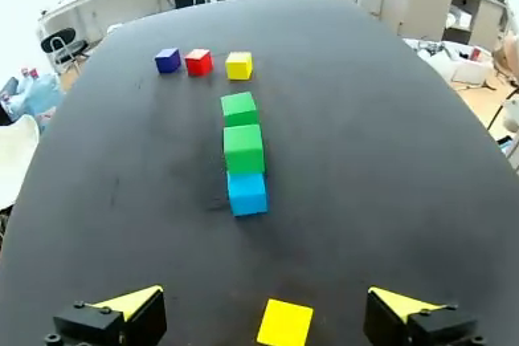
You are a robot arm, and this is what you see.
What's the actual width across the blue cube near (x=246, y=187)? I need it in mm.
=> 30
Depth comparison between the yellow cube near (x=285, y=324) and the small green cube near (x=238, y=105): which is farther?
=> small green cube
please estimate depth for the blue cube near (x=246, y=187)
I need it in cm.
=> 23.1
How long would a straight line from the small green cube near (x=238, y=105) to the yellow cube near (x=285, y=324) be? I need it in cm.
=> 18.9
